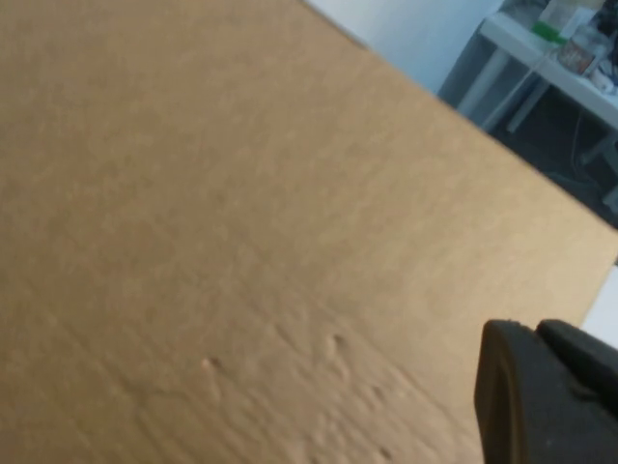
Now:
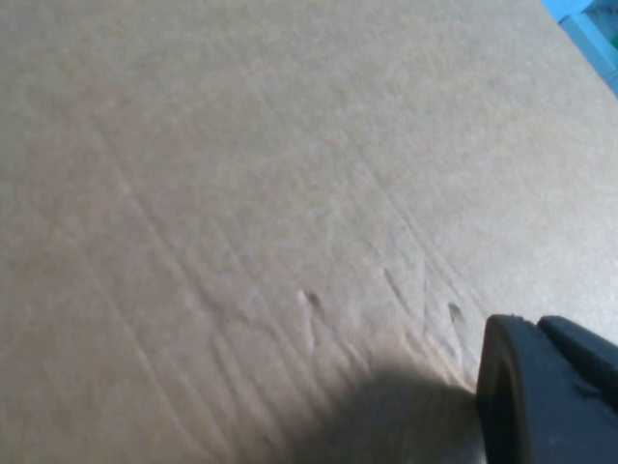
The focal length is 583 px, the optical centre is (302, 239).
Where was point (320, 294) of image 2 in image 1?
[221, 357]
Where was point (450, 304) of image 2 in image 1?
[334, 336]
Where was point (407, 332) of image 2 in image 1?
[299, 367]
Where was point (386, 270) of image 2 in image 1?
[275, 324]
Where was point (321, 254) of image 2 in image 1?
[218, 327]
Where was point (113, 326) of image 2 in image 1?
[59, 423]
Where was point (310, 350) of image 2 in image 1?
[217, 401]
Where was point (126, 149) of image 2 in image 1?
[49, 291]
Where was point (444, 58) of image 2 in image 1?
[306, 140]
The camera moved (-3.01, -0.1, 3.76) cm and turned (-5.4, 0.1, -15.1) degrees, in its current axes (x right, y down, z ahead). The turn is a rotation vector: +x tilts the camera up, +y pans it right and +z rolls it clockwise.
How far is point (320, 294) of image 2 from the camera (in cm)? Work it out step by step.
Same point in image 1: (221, 357)
Lens distortion: small
Corrected for the turn = (221, 357) rotated by (5.4, -0.1, 15.1) degrees = (201, 277)
Parallax in x = 201 - 320 = -119 px
Pixels from centre = 201 - 302 = -101 px
Depth = (focal length * move right - pixels from centre * move ahead) / parallax = (583 * (-3.01) - (-101) * 3.76) / (-119) = (-1754.83 - (-379.76)) / (-119) = -1375.07 / (-119) = 11.6 cm
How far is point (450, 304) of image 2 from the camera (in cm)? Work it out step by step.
Same point in image 1: (334, 336)
Lens distortion: small
Corrected for the turn = (334, 336) rotated by (5.4, -0.1, 15.1) degrees = (314, 286)
Parallax in x = 314 - 450 = -136 px
Pixels from centre = 314 - 302 = 12 px
Depth = (focal length * move right - pixels from centre * move ahead) / parallax = (583 * (-3.01) - 12 * 3.76) / (-136) = (-1754.83 - 45.12) / (-136) = -1799.95 / (-136) = 13.2 cm
